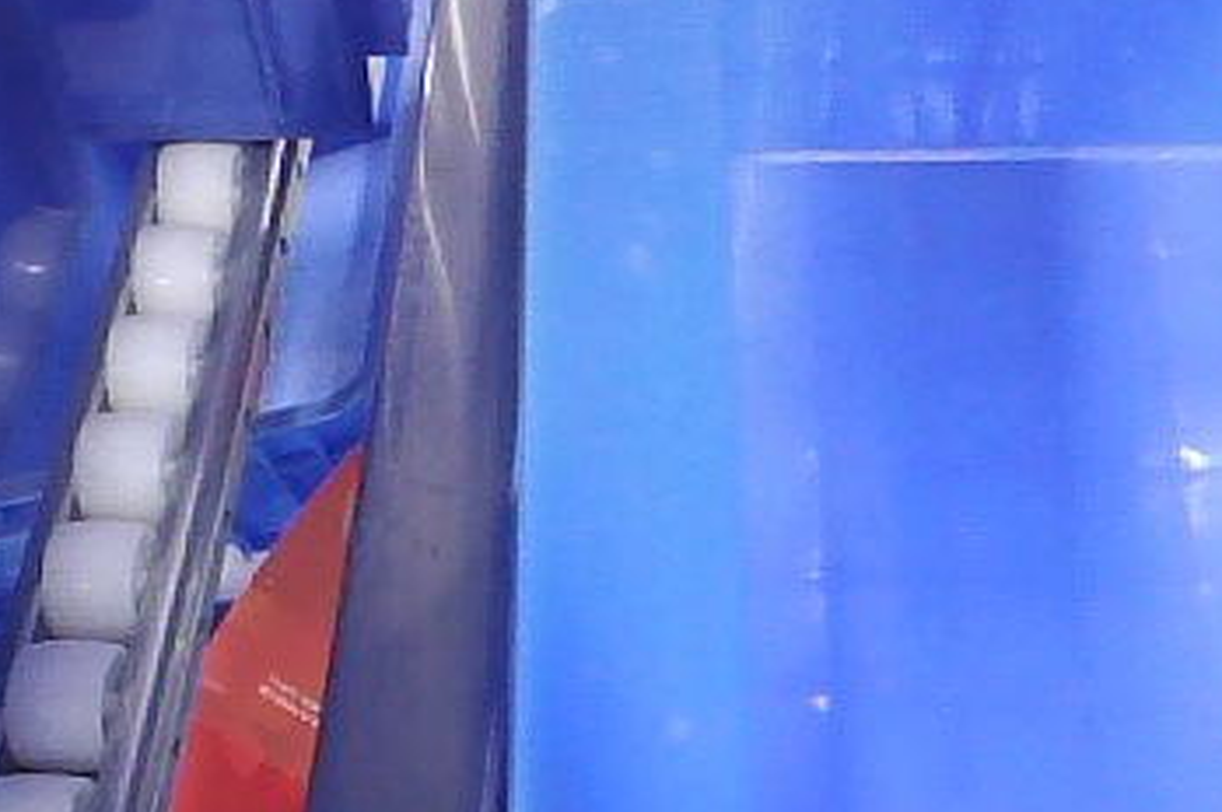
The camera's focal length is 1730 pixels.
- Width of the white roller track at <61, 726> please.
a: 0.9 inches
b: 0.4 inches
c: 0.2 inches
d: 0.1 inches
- a: 0.9 inches
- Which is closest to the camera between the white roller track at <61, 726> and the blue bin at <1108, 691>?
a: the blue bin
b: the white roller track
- a: the blue bin
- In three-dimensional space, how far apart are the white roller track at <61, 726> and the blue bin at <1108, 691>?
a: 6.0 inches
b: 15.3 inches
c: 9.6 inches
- c: 9.6 inches
